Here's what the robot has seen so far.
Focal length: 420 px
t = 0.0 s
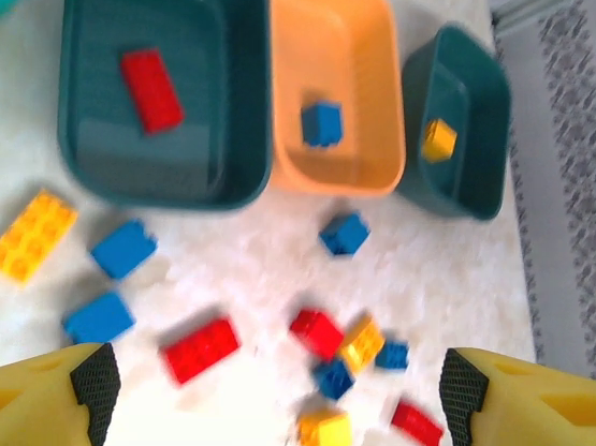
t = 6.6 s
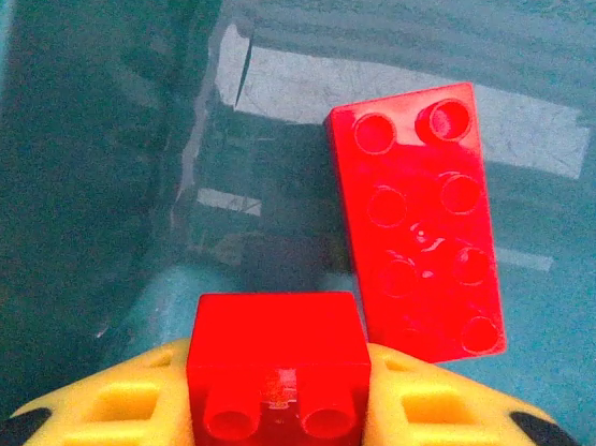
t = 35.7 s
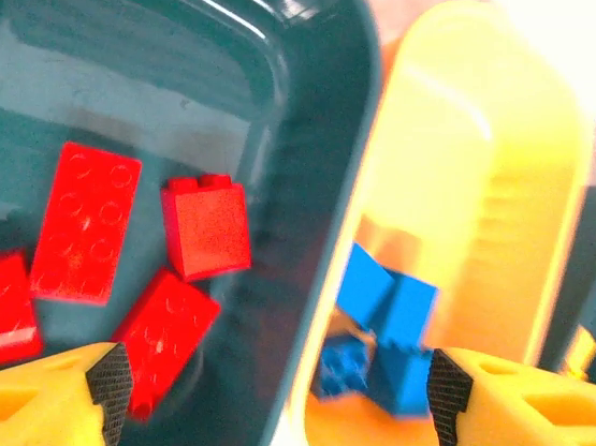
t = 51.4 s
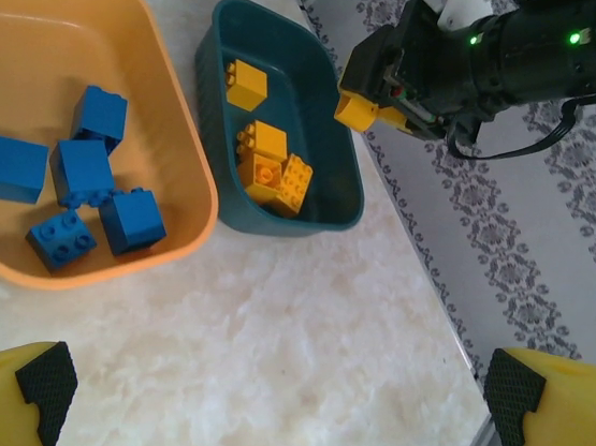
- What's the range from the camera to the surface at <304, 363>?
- The surface at <304, 363> appears at a camera distance of 0.405 m.
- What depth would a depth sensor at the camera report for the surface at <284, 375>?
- Measured from the camera, the surface at <284, 375> is 0.386 m away.
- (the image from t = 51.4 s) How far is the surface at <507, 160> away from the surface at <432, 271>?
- The real-world distance between the surface at <507, 160> and the surface at <432, 271> is approximately 0.204 m.
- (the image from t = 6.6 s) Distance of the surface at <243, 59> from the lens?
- Measured from the camera, the surface at <243, 59> is 0.111 m away.
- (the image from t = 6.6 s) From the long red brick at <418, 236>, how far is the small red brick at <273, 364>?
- distance from the long red brick at <418, 236> to the small red brick at <273, 364> is roughly 0.047 m
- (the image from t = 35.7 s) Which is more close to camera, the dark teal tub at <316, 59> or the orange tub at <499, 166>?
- For the dark teal tub at <316, 59> versus the orange tub at <499, 166>, closer to the camera is the dark teal tub.
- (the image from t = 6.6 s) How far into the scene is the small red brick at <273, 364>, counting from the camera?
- Relative to the camera, the small red brick at <273, 364> sits at a depth of 0.069 m.
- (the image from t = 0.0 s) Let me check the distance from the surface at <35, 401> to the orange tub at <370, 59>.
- Between the surface at <35, 401> and the orange tub at <370, 59>, the distance is 0.498 m.
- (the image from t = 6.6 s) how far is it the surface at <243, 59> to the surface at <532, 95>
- Measured in 3D, the distance from the surface at <243, 59> to the surface at <532, 95> is 0.078 m.
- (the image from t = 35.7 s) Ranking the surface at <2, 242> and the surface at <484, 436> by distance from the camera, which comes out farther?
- Out of the surface at <2, 242> and the surface at <484, 436>, the one further from the camera is the surface at <2, 242>.
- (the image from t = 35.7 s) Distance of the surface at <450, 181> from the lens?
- Seen from the camera, the surface at <450, 181> lies at a depth of 0.299 m.
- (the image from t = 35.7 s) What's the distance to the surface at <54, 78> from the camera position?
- The surface at <54, 78> appears at a camera distance of 0.176 m.
